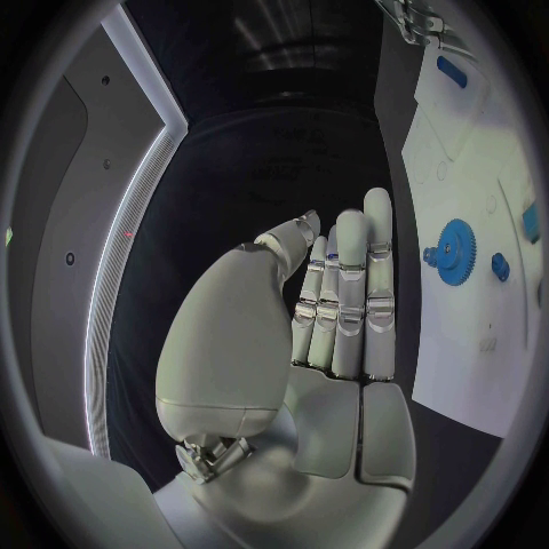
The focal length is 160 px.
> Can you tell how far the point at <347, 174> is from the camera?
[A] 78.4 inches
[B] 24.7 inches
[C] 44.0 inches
[B]
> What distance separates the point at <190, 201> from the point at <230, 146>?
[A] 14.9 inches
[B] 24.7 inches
[A]
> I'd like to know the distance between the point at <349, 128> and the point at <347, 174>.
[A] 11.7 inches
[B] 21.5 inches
[A]
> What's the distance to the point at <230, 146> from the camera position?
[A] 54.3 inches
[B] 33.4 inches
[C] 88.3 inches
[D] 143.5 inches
[B]
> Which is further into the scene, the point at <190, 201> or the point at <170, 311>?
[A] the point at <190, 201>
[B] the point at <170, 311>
[A]
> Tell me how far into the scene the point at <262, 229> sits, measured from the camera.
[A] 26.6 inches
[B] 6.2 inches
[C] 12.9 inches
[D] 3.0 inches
[A]
